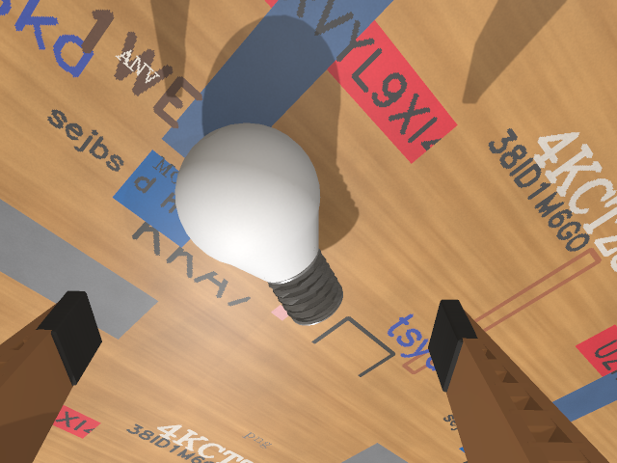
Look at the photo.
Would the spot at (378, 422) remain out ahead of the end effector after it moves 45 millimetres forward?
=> yes
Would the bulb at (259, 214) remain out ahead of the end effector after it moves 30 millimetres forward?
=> no
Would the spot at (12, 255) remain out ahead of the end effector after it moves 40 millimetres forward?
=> yes
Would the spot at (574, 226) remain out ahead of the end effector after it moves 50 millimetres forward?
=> yes
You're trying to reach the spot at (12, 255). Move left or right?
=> left
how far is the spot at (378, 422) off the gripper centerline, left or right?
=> right: 58 millimetres
